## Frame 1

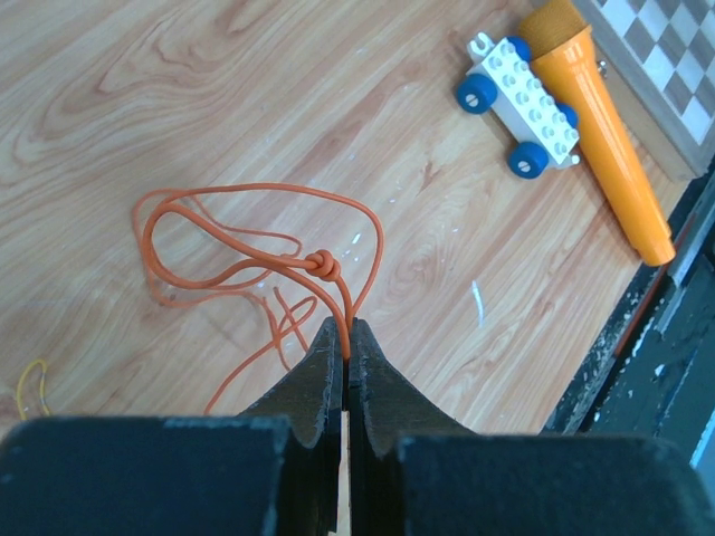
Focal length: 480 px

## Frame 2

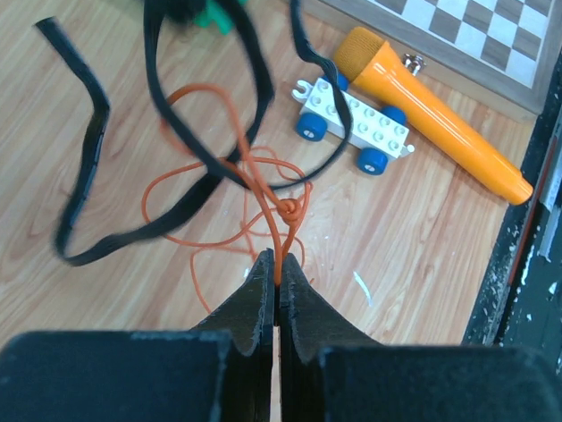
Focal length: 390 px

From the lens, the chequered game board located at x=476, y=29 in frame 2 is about 39.4 centimetres away.
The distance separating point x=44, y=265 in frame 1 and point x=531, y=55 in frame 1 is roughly 35.1 centimetres.
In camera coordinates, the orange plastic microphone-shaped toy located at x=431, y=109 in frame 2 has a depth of 35.4 centimetres.
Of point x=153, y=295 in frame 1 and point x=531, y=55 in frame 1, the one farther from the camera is point x=531, y=55 in frame 1.
